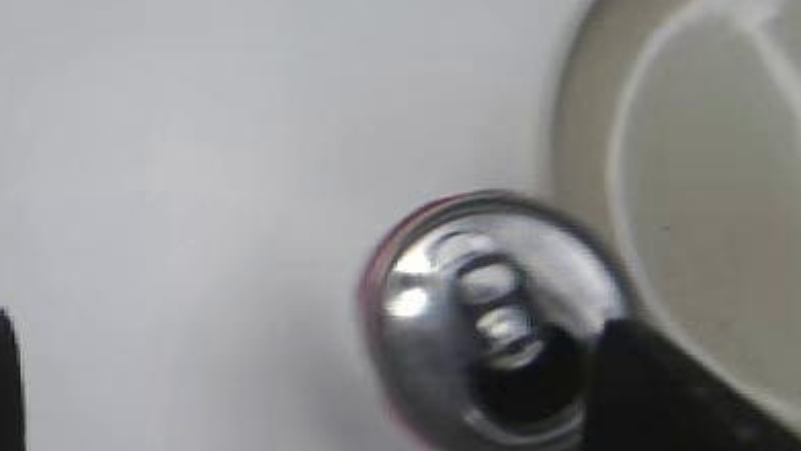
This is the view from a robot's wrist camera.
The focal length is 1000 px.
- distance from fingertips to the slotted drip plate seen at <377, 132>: no slotted drip plate in this image
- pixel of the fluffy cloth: not in this picture
